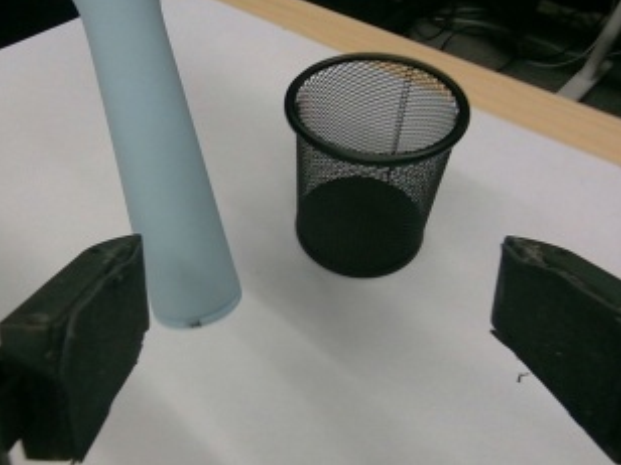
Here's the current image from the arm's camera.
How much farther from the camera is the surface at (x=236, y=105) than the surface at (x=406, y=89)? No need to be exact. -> 13 cm
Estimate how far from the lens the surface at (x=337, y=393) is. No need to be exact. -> 22 cm
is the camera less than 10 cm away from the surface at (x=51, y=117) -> no
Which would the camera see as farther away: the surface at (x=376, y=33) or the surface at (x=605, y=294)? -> the surface at (x=376, y=33)
